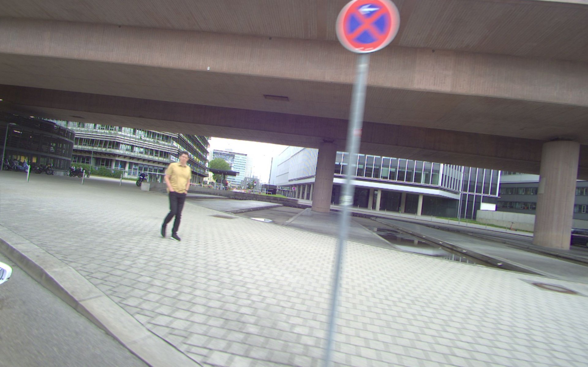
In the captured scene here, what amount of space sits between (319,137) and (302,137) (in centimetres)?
200

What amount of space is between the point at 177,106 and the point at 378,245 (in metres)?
30.6

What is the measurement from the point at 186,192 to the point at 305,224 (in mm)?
8631

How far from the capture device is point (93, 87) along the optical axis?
23.9 meters

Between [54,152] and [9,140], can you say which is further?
[54,152]

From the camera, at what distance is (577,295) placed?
6.27m

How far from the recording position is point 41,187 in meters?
15.0

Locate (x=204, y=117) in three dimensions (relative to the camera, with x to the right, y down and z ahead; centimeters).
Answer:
(-1012, -796, 3362)

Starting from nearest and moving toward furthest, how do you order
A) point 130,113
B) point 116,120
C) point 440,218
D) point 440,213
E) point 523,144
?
point 523,144 → point 130,113 → point 116,120 → point 440,218 → point 440,213

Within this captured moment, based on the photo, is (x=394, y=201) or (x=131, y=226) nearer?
(x=131, y=226)

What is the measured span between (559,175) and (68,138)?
55.8 meters

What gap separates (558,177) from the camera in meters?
20.7

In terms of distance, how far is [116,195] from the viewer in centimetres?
1514

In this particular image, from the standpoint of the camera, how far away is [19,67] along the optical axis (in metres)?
21.6

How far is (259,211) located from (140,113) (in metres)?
20.4

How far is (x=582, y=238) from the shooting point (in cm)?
3152

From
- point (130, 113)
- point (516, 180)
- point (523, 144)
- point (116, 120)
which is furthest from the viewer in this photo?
point (516, 180)

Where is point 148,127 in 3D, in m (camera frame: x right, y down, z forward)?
(-19.33, -8.06, 39.68)

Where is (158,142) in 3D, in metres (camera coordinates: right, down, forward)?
(-35.35, -12.15, 78.04)

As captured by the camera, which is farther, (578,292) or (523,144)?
(523,144)

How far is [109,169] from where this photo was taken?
230ft

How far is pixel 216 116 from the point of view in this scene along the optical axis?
3342 cm

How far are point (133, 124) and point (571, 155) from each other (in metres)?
43.4
